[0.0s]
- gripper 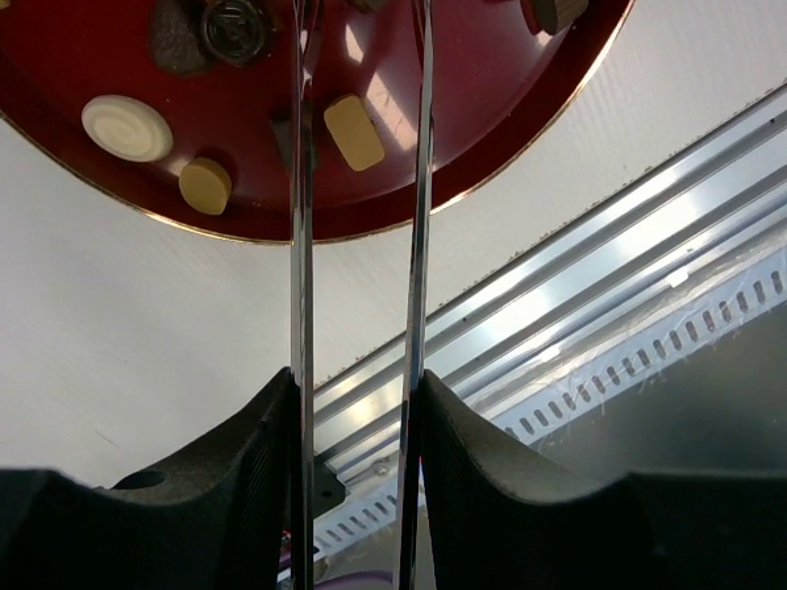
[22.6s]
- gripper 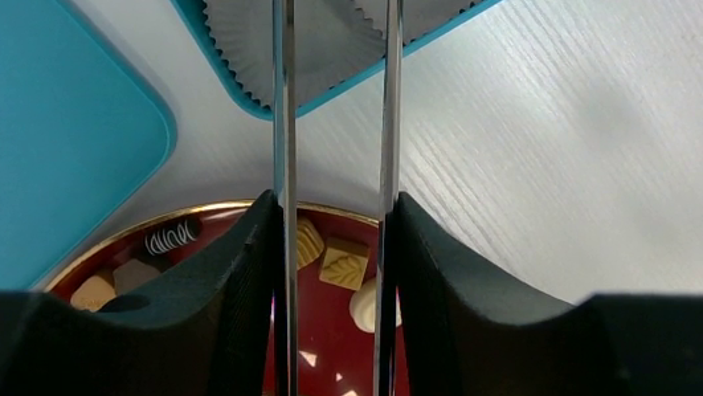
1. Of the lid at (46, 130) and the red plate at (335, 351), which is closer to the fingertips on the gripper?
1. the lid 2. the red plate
2. the red plate
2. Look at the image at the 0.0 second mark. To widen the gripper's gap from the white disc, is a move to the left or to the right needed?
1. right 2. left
1. right
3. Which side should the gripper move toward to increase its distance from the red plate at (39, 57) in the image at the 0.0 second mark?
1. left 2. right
2. right
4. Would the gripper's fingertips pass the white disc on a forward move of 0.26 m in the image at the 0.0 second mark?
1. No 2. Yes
2. Yes
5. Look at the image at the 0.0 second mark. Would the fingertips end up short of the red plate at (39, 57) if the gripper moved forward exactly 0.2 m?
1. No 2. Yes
1. No
